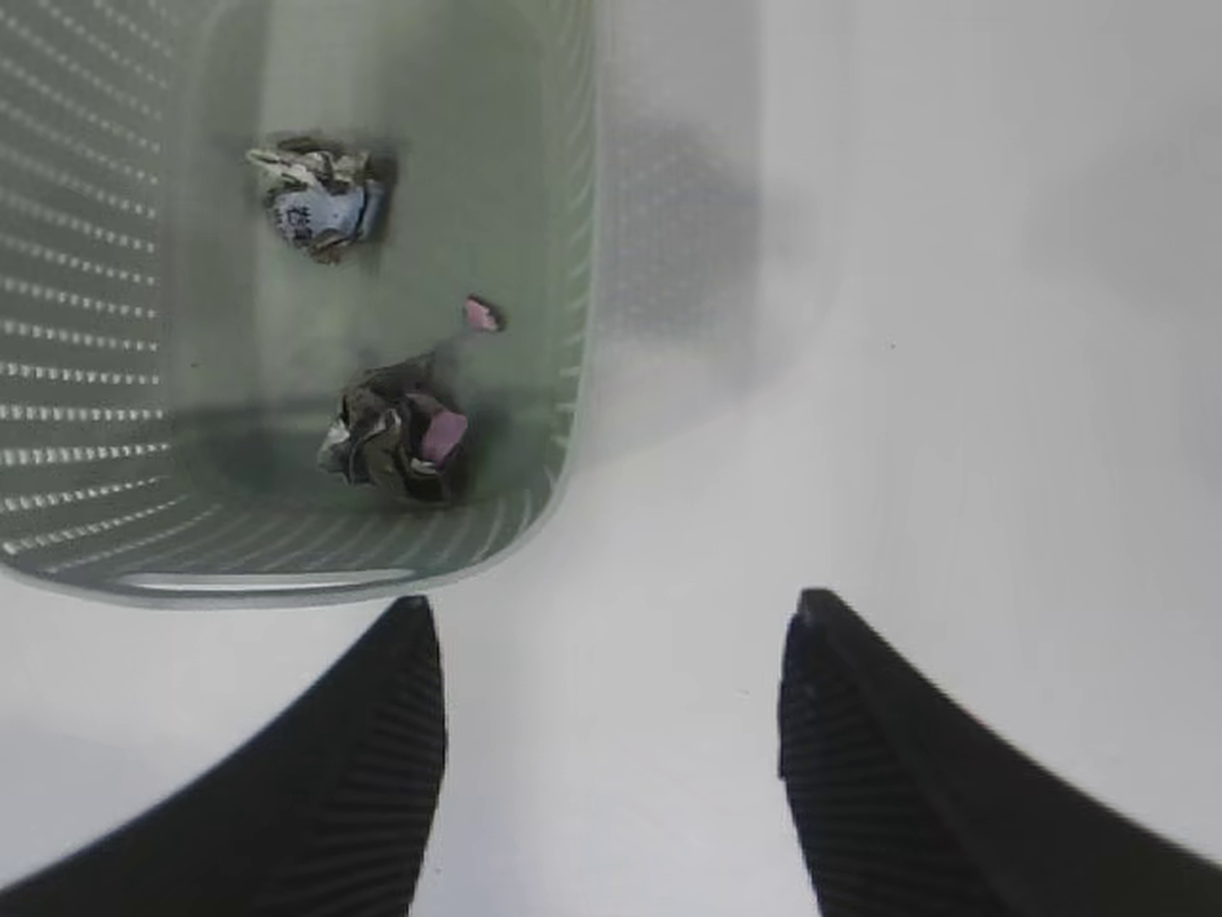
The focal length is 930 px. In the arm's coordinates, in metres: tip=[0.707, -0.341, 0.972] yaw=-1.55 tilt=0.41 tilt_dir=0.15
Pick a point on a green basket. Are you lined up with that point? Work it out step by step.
Green basket: at (556, 251)
Spot straight below the gripper: (626, 489)
Offset right in the image ~ -0.021 m
Offset up in the image ~ 0.076 m
Image right, in the arm's axes = (cos(yaw), sin(yaw)) = (cos(-1.55), sin(-1.55)) = (0.021, -1.000)
Image up, in the arm's axes = (-sin(yaw), cos(yaw)) = (1.000, 0.021)
Move = offset right * image right + offset up * image up = -0.021 * (0.021, -1.000) + 0.076 * (1.000, 0.021) = (0.076, 0.023) m
New position = tip + move = (0.707, -0.341) + (0.076, 0.023) = (0.783, -0.318) m
Length of the move = sqrt(0.076**2 + 0.023**2) = 0.079 m
Lined up (within 0.02 m)? 0.079 >= 0.02, so no
